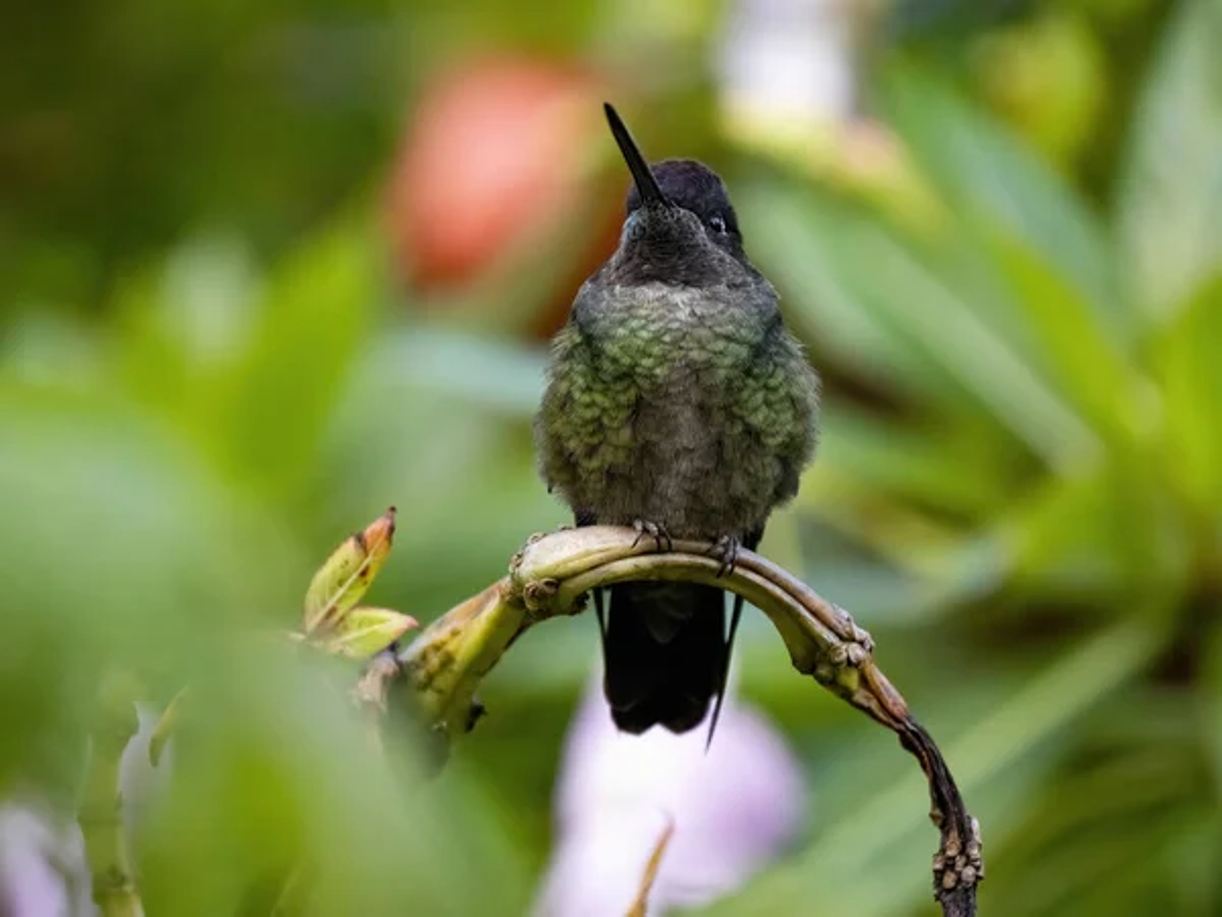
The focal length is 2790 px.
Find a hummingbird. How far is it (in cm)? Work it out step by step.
Position in the image: (675, 428)
Opposite edges: (669, 728), (681, 159)
Apparent span = √((681 - 669)² + (728 - 159)²) = 569 px
True span ≈ 9.8 cm
Depth = focal length × true span / apparent span = 2790 × 9.8 / 569 = 48.1 cm
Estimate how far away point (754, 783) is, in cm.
69.2
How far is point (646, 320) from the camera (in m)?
0.476
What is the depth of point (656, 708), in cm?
46.4
